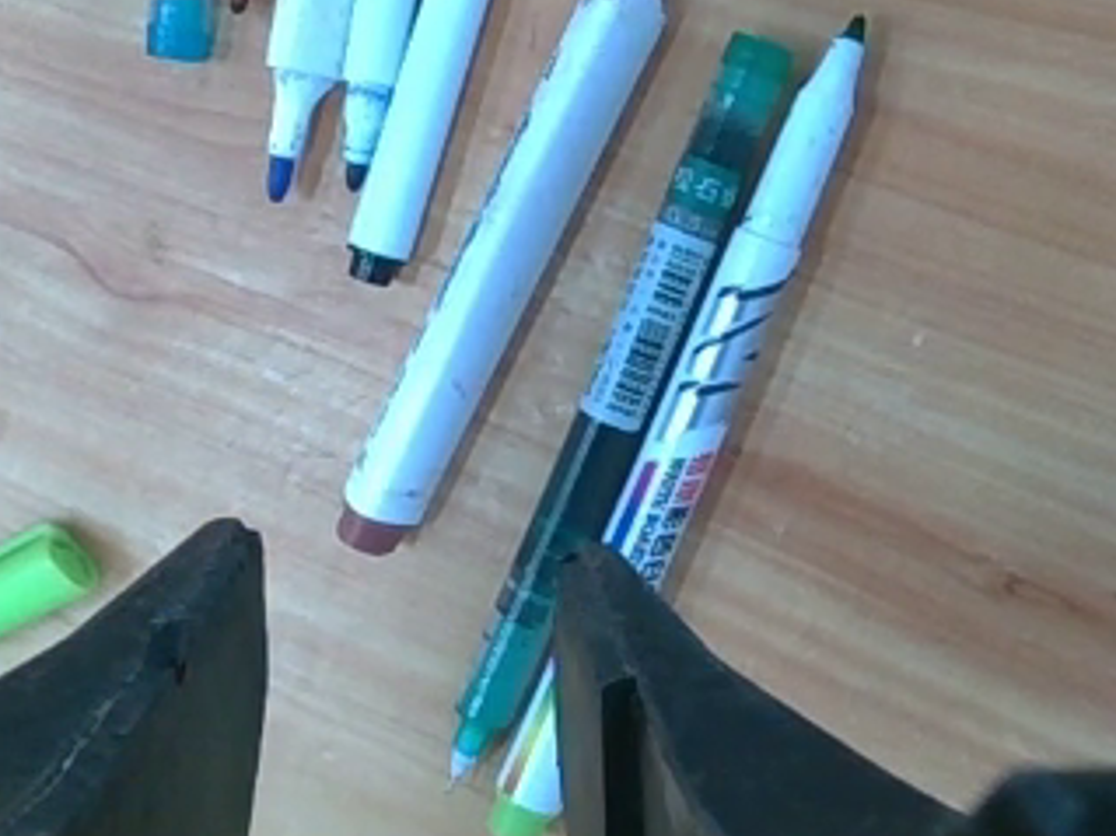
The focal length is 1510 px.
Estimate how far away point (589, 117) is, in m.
0.216
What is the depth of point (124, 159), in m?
0.251
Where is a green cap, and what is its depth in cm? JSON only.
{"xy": [29, 575], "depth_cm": 25.3}
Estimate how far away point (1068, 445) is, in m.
0.208
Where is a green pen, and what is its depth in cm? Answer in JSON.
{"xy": [753, 75], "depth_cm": 21.0}
